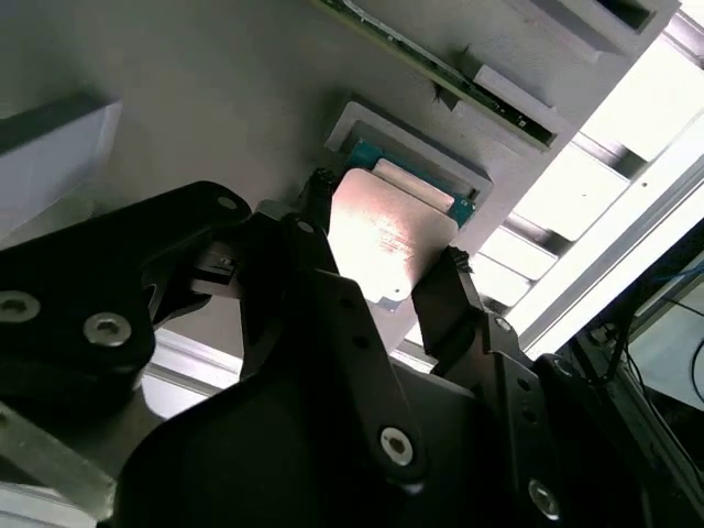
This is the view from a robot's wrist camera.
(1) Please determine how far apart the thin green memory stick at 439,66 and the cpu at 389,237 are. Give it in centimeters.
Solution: Best guess: 5.4 centimeters.
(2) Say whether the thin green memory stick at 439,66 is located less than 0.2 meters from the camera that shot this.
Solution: Yes
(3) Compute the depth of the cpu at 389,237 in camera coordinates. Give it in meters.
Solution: 0.145 meters.
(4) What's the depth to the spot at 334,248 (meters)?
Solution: Approximately 0.146 meters.
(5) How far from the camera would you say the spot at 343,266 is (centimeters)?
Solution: 15.0 centimeters from the camera.
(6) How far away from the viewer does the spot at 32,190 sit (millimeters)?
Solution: Looks like 124 millimeters.
